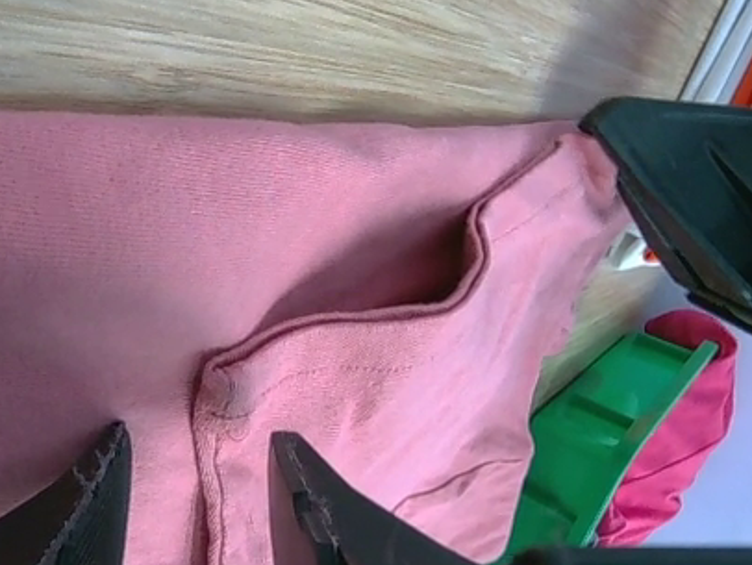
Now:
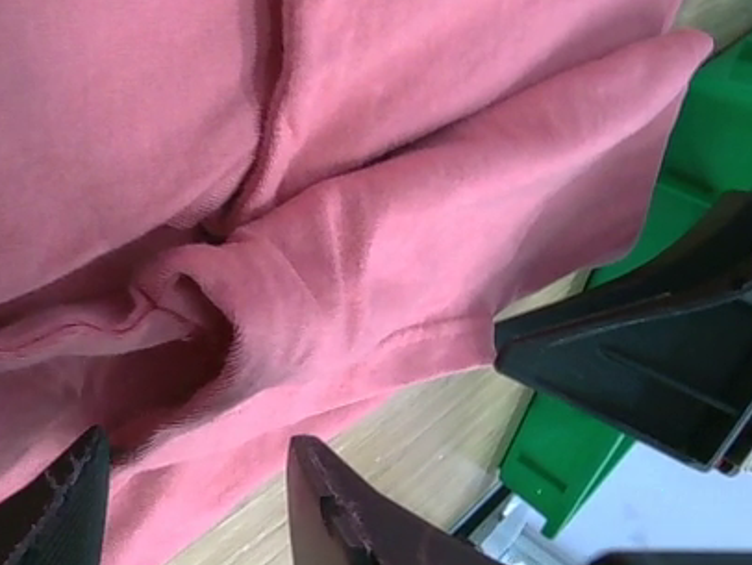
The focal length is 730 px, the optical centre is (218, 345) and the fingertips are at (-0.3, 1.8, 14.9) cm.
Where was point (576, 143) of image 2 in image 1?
[457, 519]
